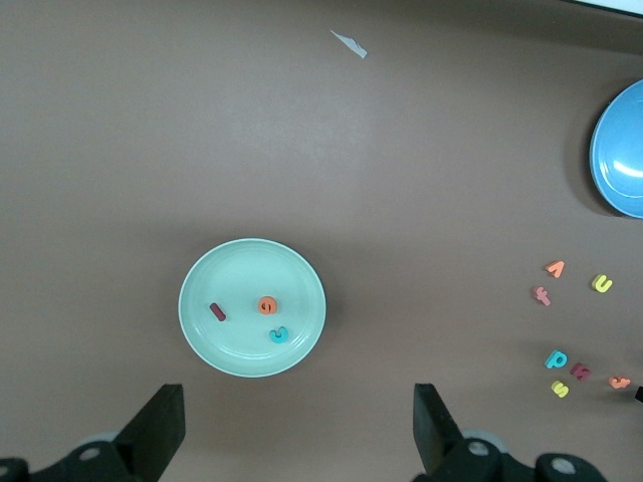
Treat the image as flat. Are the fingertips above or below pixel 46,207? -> below
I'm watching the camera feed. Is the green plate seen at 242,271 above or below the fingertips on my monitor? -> above
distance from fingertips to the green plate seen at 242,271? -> 0.389 m
